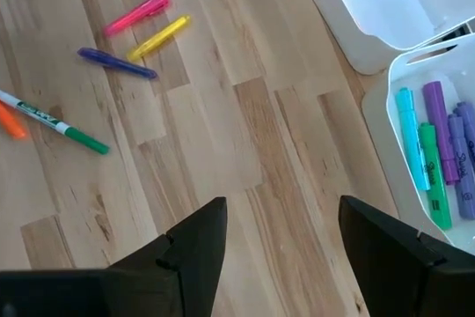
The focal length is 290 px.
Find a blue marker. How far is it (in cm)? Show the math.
Pixel: (405, 99)
Opposite edges: (402, 88), (421, 189)
Apparent size = √((421 − 402)² + (189 − 88)²) = 103 px
Real size ≈ 11.7 cm
Distance from the camera = focal length × real size ÷ apparent size = 290 × 11.7 ÷ 103 = 32.9 cm
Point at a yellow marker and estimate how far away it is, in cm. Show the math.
Pixel: (161, 36)
Opposite edges: (129, 59), (190, 17)
Apparent size = √((190 − 129)² + (59 − 17)²) = 74 px
Real size ≈ 8.7 cm
Distance from the camera = focal length × real size ÷ apparent size = 290 × 8.7 ÷ 74 = 34.1 cm
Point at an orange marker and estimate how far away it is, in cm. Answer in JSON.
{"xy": [9, 121], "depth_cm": 30.2}
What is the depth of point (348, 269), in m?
0.317
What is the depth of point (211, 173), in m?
0.319
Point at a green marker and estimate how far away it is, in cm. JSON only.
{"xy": [4, 97], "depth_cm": 30.6}
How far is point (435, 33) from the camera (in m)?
0.347
